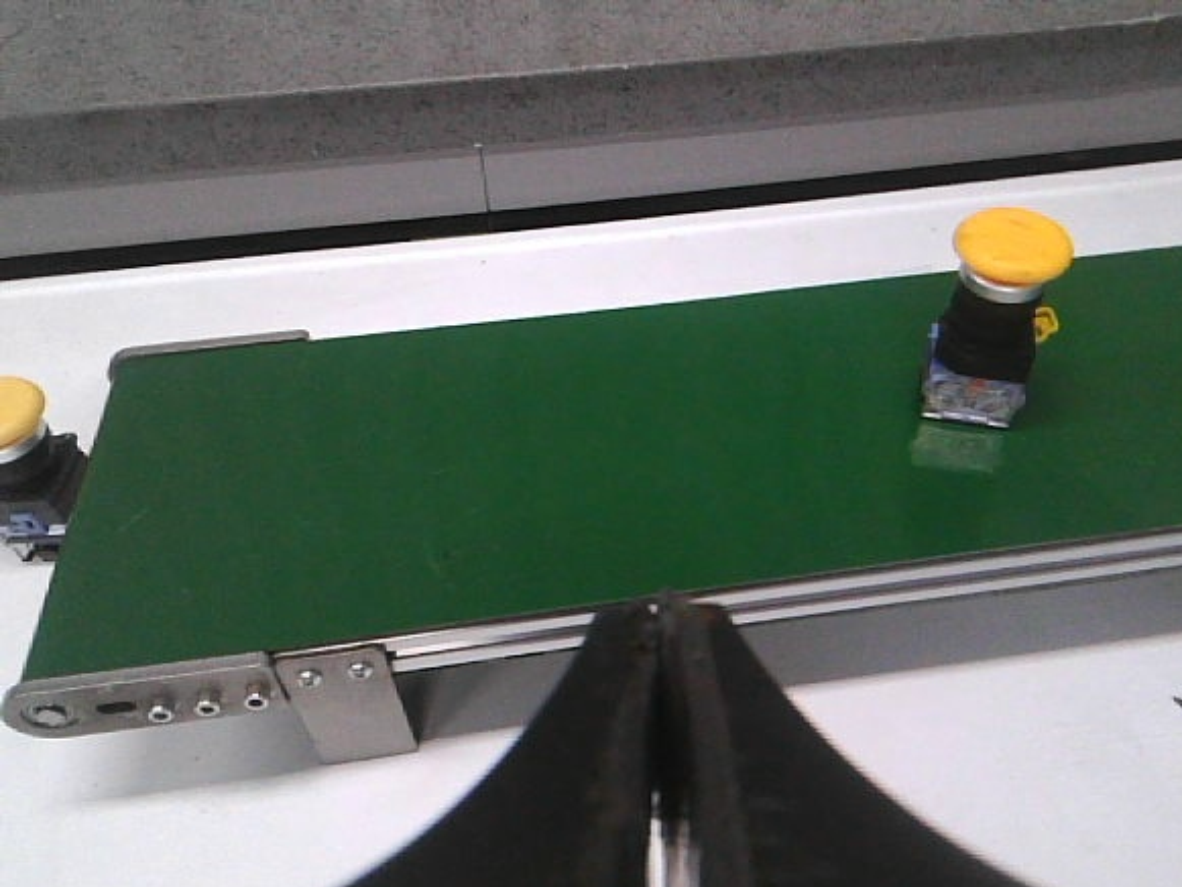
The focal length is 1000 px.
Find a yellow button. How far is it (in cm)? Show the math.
Position in the image: (1010, 245)
Opposite edges: (955, 247), (1073, 247)
Apparent span = 1073 − 955 = 118 px
True span ≈ 3.8 cm
Distance = focal length × true span / apparent span = 1000 × 3.8 / 118 = 32.2 cm
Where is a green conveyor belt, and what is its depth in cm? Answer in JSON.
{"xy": [336, 489], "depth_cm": 35.6}
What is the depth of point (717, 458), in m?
0.36
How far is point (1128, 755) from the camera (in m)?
0.36
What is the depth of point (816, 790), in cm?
7.4
